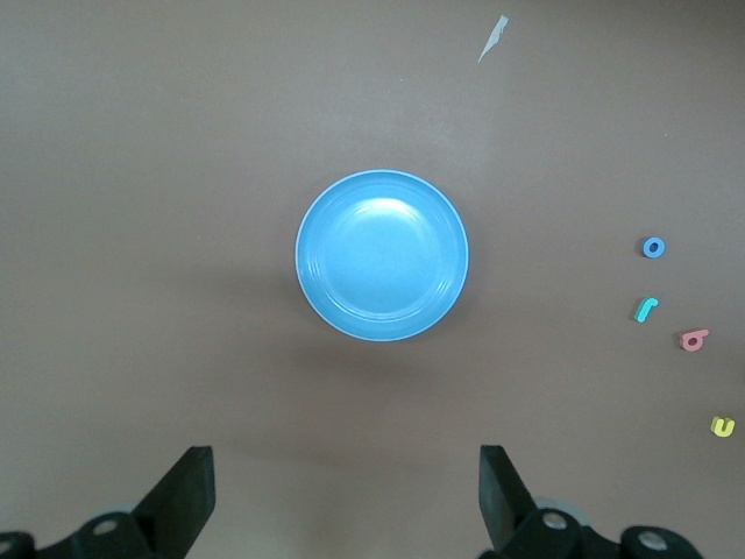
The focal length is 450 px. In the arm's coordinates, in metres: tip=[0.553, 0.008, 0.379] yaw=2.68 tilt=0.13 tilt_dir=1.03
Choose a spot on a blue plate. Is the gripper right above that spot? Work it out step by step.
Blue plate: at (381, 249)
Going straight down, the gripper lands at: (370, 268)
Offset right in the image ≈ 0.013 m
Offset up in the image ≈ 0.022 m
Image right, in the arm's axes = (cos(yaw), sin(yaw)) = (cos(2.68), sin(2.68)) = (-0.895, 0.445)
Image up, in the arm's axes = (-sin(yaw), cos(yaw)) = (-0.445, -0.895)
Move = offset right × image right + offset up × image up = 0.013 × (-0.895, 0.445) + 0.022 × (-0.445, -0.895) = (-0.021, -0.014) m
New position = tip + move = (0.553, 0.008) + (-0.021, -0.014) = (0.532, -0.006) m
Distance to move = √((-0.021)² + (-0.014)²) = 0.025 m
Lined up (within 0.02 m)? 0.025 ≥ 0.02, so no
